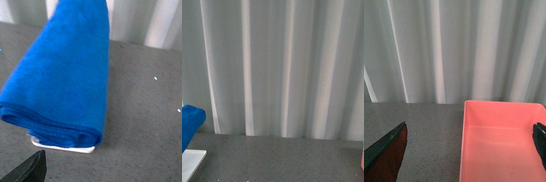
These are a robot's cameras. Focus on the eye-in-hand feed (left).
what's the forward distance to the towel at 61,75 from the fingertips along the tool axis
20.0 centimeters ahead.
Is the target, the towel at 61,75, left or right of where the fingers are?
Left.
